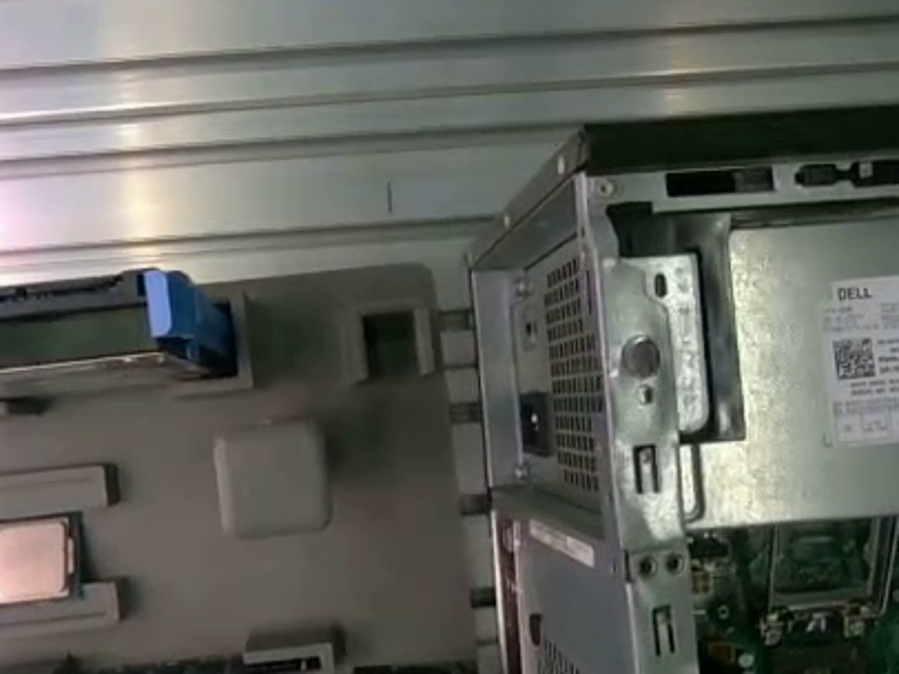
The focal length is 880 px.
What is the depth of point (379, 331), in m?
0.35
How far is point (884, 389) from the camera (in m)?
0.22
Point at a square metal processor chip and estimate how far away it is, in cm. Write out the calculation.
Pixel: (32, 548)
Edges: (29, 519), (35, 601)
Size in the image = sqrt((35 - 29)^2 + (601 - 519)^2) = 82 px
Real size ≈ 3.3 cm
Depth = focal length * real size / size in the image = 880 * 3.3 / 82 = 35.4 cm
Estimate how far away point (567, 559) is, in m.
0.25
